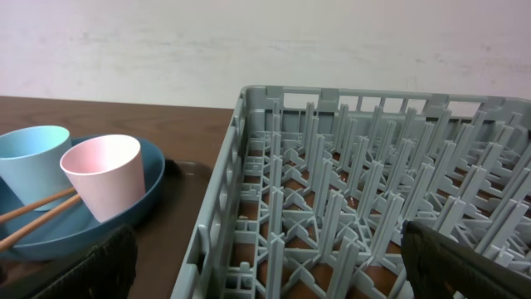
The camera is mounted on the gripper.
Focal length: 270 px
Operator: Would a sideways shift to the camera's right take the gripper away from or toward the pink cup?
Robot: Away from
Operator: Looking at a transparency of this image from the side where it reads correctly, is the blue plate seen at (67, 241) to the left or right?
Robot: Left
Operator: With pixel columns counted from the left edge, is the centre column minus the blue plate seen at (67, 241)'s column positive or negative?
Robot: Positive
